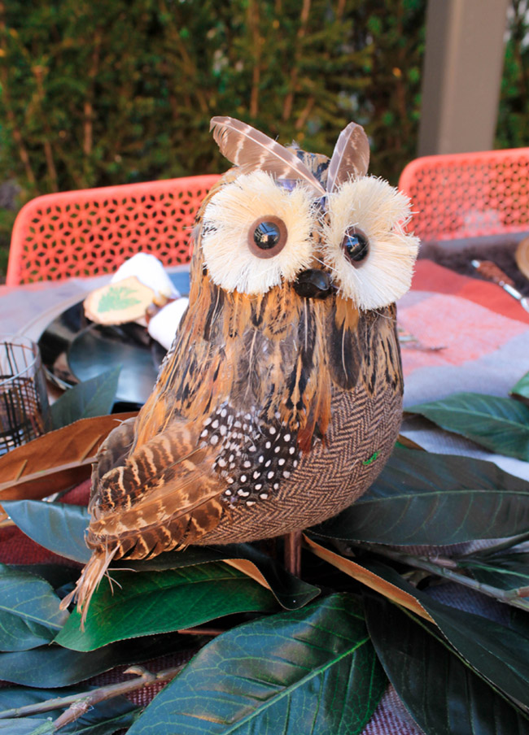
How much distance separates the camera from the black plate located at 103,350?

84.2 cm

